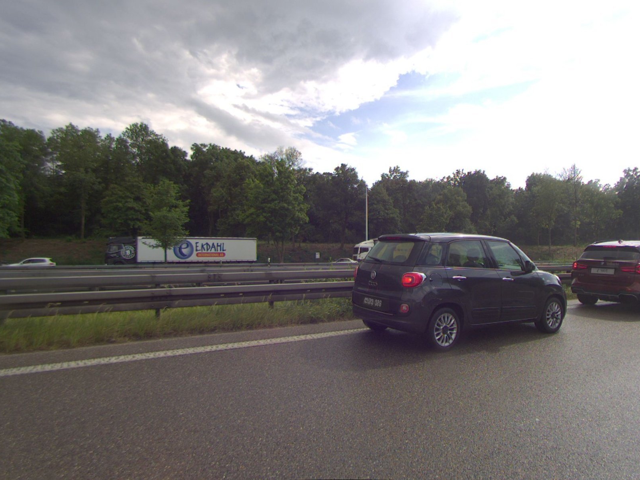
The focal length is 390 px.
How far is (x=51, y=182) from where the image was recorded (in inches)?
2926

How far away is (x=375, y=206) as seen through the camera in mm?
65049

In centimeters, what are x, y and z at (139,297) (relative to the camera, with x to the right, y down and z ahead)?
(-285, 87, 643)

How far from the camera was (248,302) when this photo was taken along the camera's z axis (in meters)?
7.52

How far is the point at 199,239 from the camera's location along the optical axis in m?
49.3

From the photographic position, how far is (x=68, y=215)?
7457 centimetres

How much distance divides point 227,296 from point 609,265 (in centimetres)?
868

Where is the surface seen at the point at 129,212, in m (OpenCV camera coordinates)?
(-26.08, -3.66, 56.18)

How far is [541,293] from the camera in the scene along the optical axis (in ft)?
21.8

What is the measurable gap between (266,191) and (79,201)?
39.4 metres

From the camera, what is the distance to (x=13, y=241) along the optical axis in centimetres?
5746

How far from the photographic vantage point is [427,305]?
204 inches

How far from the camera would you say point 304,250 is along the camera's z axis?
222 ft

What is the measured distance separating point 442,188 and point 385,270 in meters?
67.0

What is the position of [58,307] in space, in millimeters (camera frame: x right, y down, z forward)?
(-3739, 934, 5926)

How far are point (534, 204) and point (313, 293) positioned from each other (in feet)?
268

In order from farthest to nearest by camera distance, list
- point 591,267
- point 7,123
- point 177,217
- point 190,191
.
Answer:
point 190,191 > point 7,123 > point 177,217 > point 591,267

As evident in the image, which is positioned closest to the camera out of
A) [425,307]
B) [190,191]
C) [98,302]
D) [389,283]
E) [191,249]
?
[425,307]

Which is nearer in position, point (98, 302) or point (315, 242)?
point (98, 302)

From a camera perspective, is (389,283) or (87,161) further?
(87,161)

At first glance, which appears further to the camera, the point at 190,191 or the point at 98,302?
the point at 190,191

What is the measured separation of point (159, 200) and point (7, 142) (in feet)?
98.6

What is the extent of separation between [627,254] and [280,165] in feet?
108
